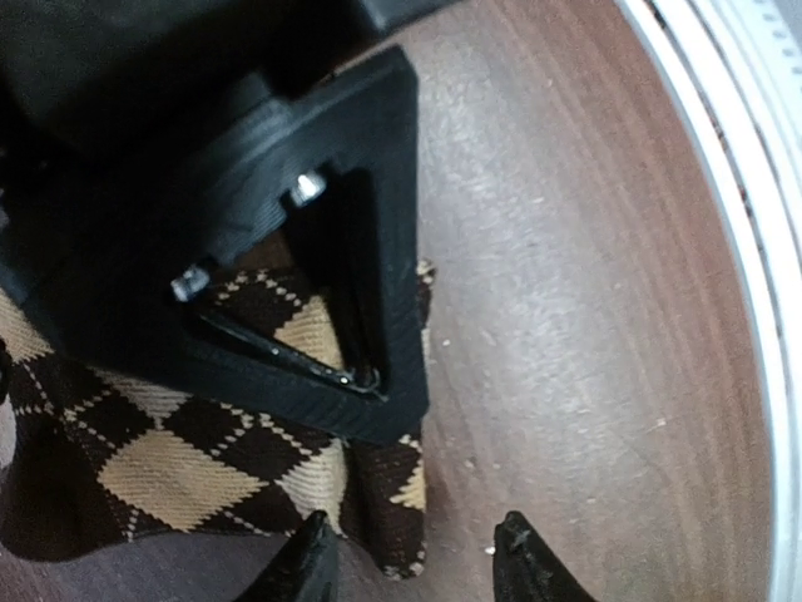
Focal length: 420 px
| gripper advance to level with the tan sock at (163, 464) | 10mm |
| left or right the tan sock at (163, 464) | left |
